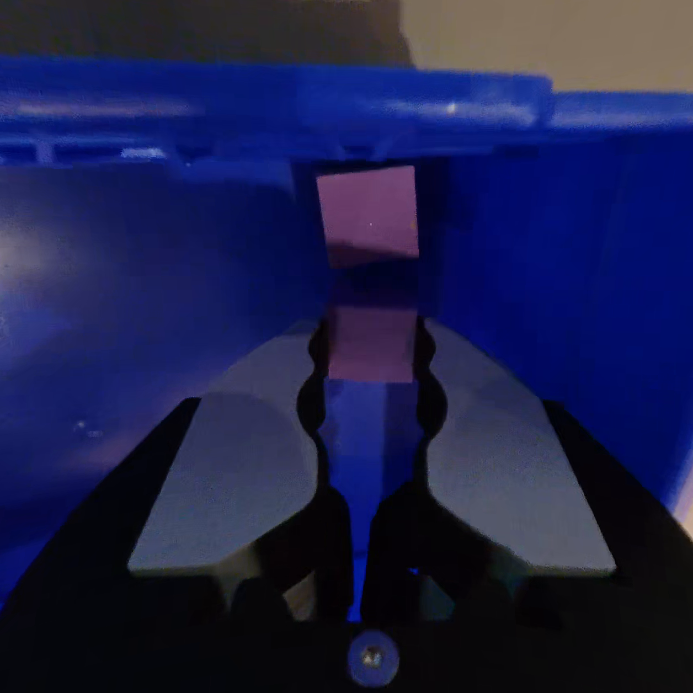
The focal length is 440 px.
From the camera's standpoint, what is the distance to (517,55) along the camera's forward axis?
0.13 meters

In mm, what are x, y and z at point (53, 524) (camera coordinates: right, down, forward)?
(-119, 73, 189)

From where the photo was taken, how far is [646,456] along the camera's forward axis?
2.93 inches

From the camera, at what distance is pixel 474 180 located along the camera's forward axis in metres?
0.12

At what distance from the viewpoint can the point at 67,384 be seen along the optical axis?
0.16 meters

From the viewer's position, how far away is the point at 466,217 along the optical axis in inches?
4.82

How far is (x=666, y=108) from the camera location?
0.169 ft

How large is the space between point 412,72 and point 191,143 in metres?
0.03

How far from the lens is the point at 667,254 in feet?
0.21

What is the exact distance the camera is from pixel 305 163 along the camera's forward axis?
0.444ft

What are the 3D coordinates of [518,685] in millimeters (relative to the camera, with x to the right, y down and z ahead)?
(19, 36, 46)

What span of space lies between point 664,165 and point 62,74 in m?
0.07

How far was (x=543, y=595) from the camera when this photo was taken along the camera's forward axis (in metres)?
0.06

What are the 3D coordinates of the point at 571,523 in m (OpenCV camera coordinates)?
(0.036, 0.028, 0.067)
